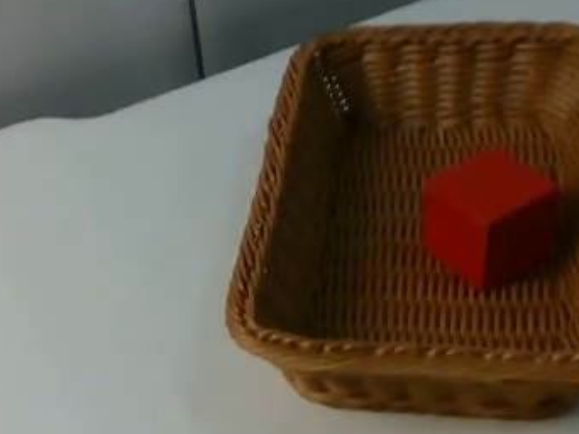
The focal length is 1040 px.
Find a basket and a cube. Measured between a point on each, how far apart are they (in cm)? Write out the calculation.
Basket: pixel (368, 248), depth ≈ 61.5 cm
Cube: pixel (488, 217), depth ≈ 54.0 cm
Offset across the image ≈ 4.8 cm
Depth offset = 61.5 − 54.0 = 7.5 cm
Distance = √(offset across the image² + depth offset²) = √(4.8² + 7.5²) = 8.9 cm
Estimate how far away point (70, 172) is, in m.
0.730
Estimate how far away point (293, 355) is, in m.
0.490
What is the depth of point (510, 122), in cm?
67.6
